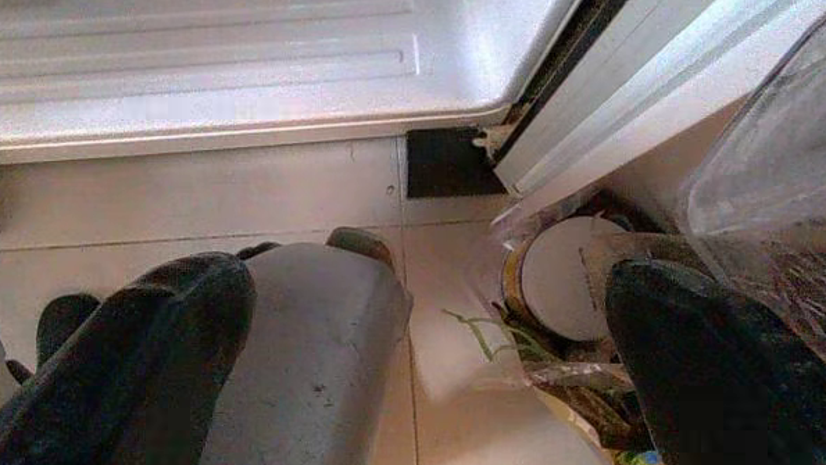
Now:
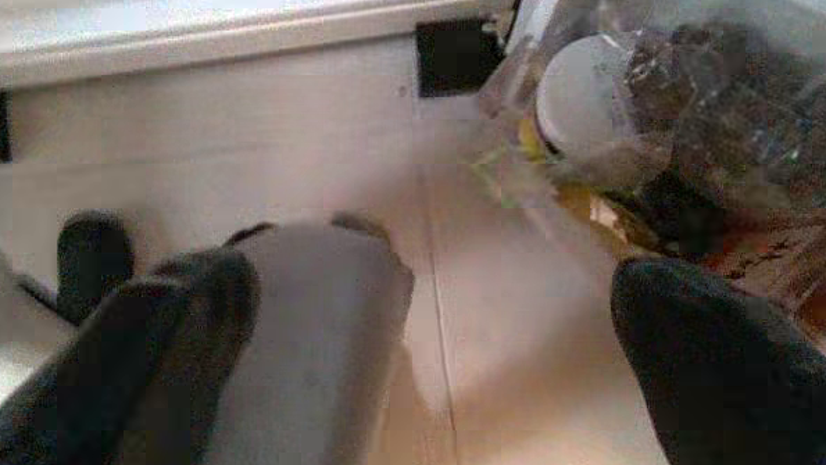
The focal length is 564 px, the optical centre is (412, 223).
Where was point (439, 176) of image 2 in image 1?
[423, 277]
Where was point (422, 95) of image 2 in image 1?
[410, 195]
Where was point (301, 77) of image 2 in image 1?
[291, 169]
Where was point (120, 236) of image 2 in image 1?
hidden
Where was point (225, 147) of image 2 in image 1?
[210, 235]
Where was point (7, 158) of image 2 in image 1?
out of view
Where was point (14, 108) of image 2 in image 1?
out of view
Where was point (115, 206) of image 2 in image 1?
[95, 284]
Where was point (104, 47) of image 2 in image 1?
[93, 143]
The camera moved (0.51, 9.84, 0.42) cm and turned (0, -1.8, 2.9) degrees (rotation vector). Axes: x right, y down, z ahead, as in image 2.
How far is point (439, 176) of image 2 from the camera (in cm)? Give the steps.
Same point in image 1: (423, 277)
Lens distortion: small
Without the rotation = (423, 277) rotated by (0, 1.8, -2.9) degrees = (443, 276)
Disparity in y = 276 − 176 = 100 px
Pixels from centre = 276 − 223 = 53 px
Depth = (focal length × move down − pixels from centre × move ahead) ÷ disparity = (564 × 9.84 − 53 × 0.42) ÷ 100 = (5549.76 − 22.26) ÷ 100 = 5527.5 ÷ 100 = 55.3 cm
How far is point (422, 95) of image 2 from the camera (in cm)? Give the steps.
Same point in image 1: (410, 195)
Lens distortion: small
Without the rotation = (410, 195) rotated by (0, 1.8, -2.9) degrees = (426, 195)
Disparity in y = 195 − 95 = 100 px
Pixels from centre = 195 − 223 = -28 px
Depth = (focal length × move down − pixels from centre × move ahead) ÷ disparity = (564 × 9.84 − (-28) × 0.42) ÷ 100 = (5549.76 − (-11.76)) ÷ 100 = 5561.52 ÷ 100 = 55.6 cm
